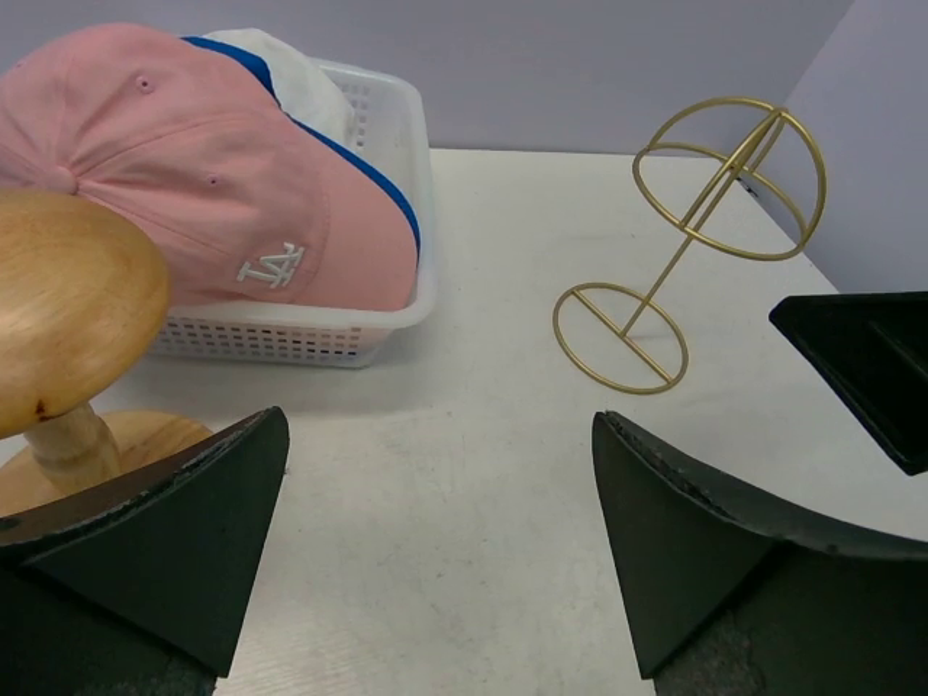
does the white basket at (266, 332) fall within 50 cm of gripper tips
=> yes
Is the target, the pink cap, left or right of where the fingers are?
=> left
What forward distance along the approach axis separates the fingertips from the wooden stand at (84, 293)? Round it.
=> 6 cm
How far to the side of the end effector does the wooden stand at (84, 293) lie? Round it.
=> left by 13 cm
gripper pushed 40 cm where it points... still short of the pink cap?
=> no
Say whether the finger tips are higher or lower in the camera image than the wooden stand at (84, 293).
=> lower
